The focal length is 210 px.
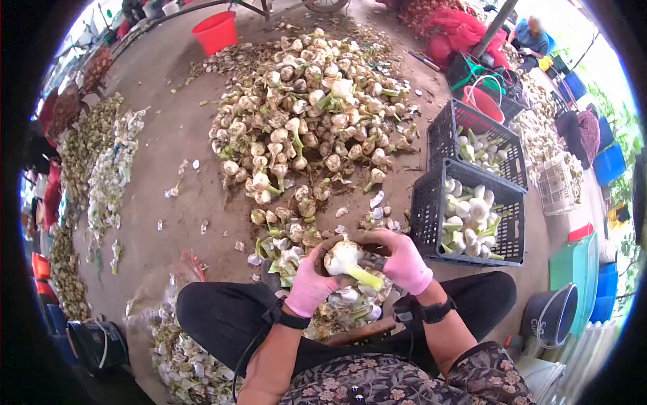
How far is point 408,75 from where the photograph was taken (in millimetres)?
975

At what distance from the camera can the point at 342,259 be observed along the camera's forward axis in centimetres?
32.1

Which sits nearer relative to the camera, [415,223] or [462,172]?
[462,172]

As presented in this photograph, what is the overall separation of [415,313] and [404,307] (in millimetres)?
25

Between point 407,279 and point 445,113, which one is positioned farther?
point 445,113

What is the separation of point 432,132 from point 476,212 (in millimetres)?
431

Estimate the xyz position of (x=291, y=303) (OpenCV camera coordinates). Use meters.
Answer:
(-0.069, 0.163, 0.292)

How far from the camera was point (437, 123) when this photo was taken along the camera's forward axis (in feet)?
2.502

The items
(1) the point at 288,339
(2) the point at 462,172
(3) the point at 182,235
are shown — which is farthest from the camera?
(3) the point at 182,235

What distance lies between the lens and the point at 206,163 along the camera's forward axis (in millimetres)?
759

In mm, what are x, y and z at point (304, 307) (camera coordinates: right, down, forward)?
(-48, 170, 292)

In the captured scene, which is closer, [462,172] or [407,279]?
[407,279]

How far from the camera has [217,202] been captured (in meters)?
0.717

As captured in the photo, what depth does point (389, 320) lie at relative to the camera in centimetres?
46.4

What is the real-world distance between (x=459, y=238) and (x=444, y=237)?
0.070 meters

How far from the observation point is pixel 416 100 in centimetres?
91.3

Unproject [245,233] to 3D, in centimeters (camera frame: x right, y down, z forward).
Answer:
(-32.5, 12.3, 68.9)

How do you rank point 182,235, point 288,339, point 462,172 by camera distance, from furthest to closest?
point 182,235 > point 462,172 > point 288,339

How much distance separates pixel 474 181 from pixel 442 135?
0.743 feet

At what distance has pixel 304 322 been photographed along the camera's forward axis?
30.5 centimetres

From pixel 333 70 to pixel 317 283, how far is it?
0.722 meters

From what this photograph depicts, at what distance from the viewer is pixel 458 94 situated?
2.969 feet

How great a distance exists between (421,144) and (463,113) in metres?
0.246
